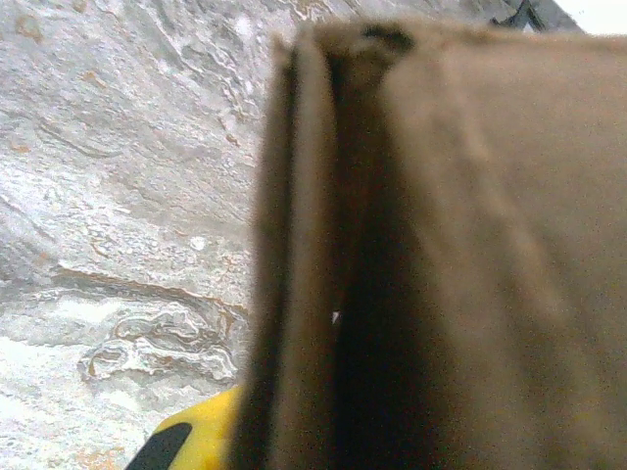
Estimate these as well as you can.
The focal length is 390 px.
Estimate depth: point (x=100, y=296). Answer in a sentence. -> It's about 24.9 centimetres away.
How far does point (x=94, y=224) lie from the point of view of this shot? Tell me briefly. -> Approximately 24.9 centimetres.
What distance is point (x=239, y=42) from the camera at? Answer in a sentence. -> It's about 29.8 centimetres away.
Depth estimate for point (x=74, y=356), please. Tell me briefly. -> Around 24.2 centimetres.
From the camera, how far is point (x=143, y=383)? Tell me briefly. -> Depth: 26.0 centimetres.
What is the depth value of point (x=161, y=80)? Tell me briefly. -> Somewhere near 27.0 centimetres.
